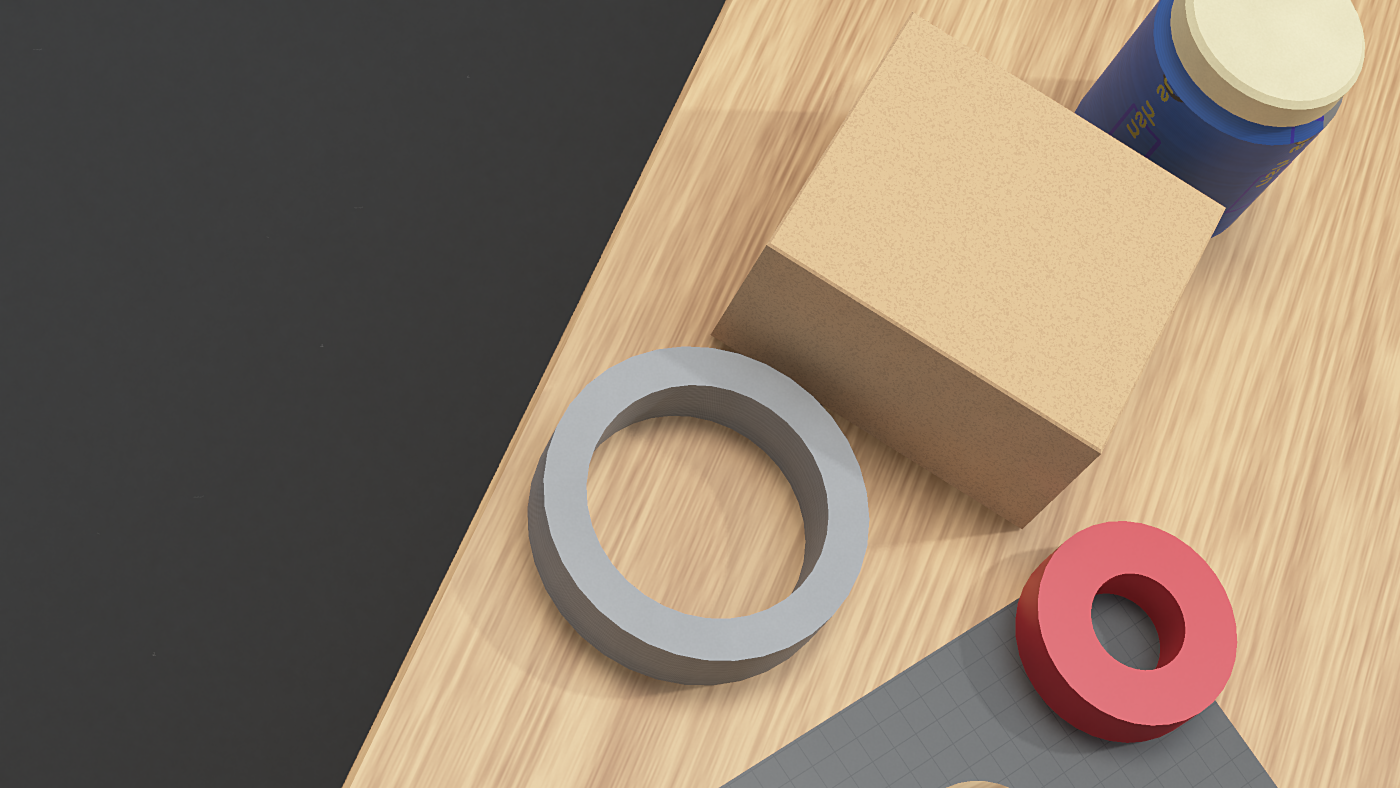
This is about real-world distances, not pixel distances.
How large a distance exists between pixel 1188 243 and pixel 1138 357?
0.155 ft

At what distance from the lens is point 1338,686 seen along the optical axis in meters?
0.82

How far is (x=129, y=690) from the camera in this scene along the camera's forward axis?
1441 millimetres

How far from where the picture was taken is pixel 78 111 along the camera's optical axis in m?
1.58

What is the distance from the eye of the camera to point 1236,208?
854mm

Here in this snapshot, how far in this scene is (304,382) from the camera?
1547 mm

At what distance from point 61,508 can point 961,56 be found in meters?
0.83

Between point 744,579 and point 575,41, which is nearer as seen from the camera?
point 744,579

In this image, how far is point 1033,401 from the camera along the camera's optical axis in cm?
75.9

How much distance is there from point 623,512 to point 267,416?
0.79 metres

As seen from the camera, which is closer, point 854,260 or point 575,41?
point 854,260

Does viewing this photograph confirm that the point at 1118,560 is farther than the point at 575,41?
No

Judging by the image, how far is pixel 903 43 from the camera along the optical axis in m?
0.80

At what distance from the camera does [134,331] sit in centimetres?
153.2

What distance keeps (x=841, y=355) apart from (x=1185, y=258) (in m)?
0.11

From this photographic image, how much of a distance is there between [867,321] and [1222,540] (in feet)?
0.52

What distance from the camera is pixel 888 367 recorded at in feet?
2.55

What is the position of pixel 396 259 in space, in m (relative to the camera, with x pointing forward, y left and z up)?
(1.598, 0.192, 0.085)

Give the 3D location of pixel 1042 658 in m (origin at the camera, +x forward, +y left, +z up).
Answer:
(0.782, -0.106, -0.082)

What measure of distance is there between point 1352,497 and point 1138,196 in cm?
13.8

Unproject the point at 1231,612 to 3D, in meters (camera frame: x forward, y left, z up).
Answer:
(0.801, -0.169, -0.069)
